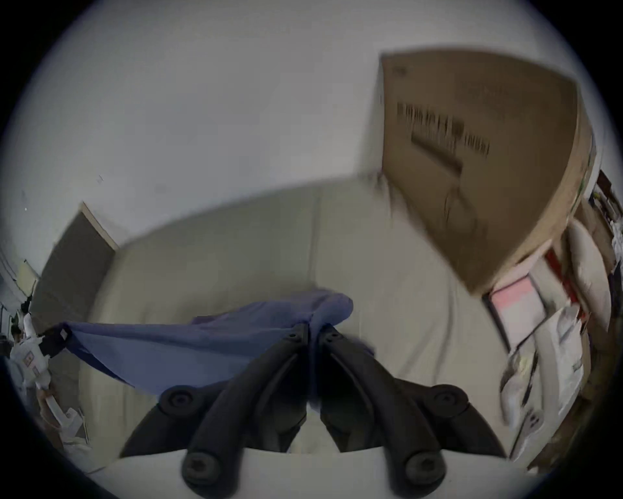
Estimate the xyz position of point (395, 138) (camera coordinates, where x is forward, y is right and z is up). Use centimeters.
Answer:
(50.9, 28.4, 37.4)

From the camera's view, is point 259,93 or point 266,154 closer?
point 259,93

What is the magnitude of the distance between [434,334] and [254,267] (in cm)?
42.1

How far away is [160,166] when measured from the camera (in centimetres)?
51.0

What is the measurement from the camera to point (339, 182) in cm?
63.1

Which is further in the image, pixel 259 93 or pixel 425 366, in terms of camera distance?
pixel 259 93

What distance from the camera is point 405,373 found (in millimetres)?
242

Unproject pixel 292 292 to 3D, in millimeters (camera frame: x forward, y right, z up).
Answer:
(378, -40, -90)

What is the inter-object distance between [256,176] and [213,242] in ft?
0.99

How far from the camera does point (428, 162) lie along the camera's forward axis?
0.39m

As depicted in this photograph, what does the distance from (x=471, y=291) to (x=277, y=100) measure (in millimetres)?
741

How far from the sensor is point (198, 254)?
50.0cm

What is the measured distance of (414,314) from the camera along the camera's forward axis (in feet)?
1.01

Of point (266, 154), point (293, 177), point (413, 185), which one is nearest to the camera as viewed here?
point (413, 185)

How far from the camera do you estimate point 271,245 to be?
475mm

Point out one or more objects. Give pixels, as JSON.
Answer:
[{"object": "shirt", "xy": [188, 347]}]

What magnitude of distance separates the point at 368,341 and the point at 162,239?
2.629 ft

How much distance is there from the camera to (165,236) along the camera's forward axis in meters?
0.61
